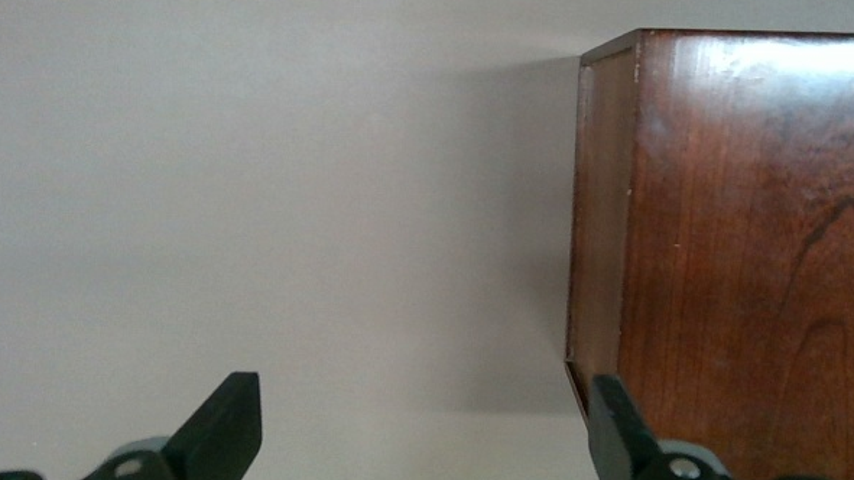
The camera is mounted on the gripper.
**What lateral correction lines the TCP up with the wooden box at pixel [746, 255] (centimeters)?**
21.5 cm to the right.

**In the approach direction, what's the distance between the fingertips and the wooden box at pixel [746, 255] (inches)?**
9.3 in.

